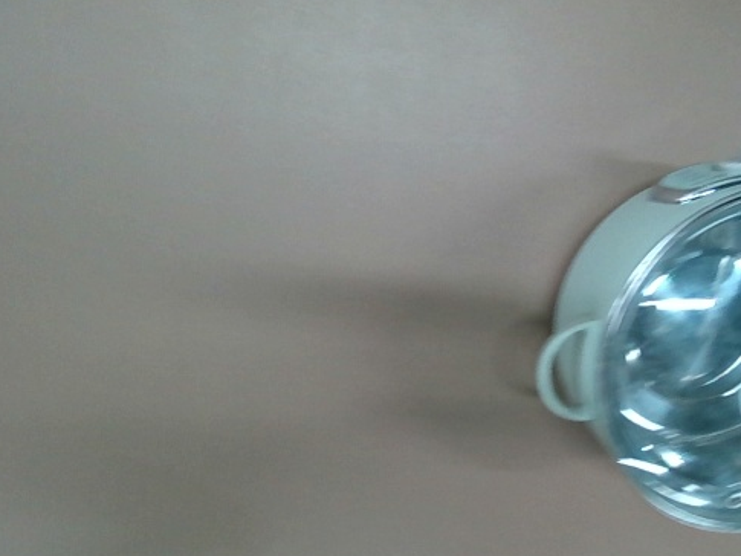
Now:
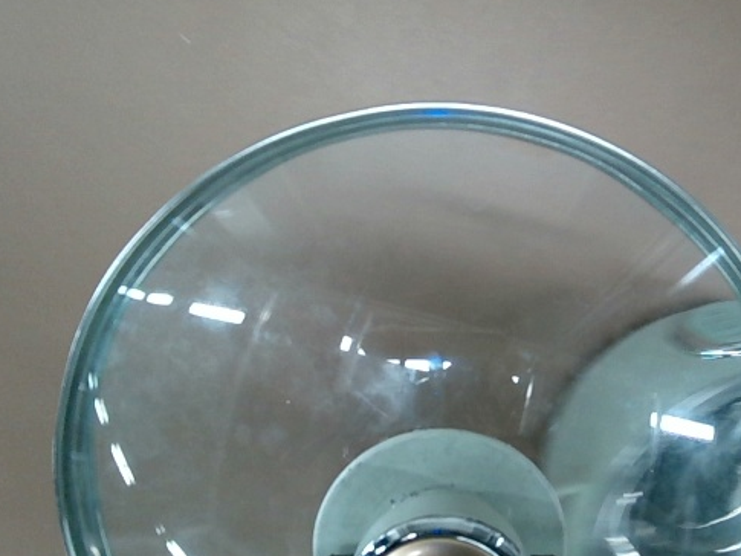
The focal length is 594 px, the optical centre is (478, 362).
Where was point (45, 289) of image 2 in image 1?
[93, 228]
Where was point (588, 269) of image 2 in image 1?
[567, 160]
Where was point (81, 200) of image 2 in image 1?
[119, 143]
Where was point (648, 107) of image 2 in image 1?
[602, 12]
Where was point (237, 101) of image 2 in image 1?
[248, 40]
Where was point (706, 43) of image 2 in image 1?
out of view
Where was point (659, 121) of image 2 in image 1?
[613, 23]
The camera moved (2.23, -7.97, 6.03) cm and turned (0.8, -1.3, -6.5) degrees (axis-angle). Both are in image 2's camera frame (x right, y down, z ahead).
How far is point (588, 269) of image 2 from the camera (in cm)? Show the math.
In image 1: (567, 160)
Lens distortion: small
Without the rotation = (567, 160) rotated by (-0.8, 1.3, 6.5) degrees = (602, 180)
Disparity in y = 180 - 269 = -89 px
Pixels from centre = 180 - 362 = -182 px
Depth = (focal length × move down - pixels from centre × move ahead) / disparity = (594 × (-7.97) - (-182) × 6.03) / (-89) = (-4734.18 - (-1097.46)) / (-89) = -3636.72 / (-89) = 40.9 cm
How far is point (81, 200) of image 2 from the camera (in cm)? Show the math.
In image 1: (119, 143)
Lens distortion: small
Without the rotation = (119, 143) rotated by (-0.8, 1.3, 6.5) degrees = (165, 117)
Disparity in x = 165 - 81 = 84 px
Pixels from centre = 165 - 478 = -313 px
Depth = (focal length × move right - pixels from centre × move ahead) / disparity = (594 × 2.23 - (-313) × 6.03) / 84 = (1324.62 - (-1887.39)) / 84 = 3212.01 / 84 = 38.2 cm
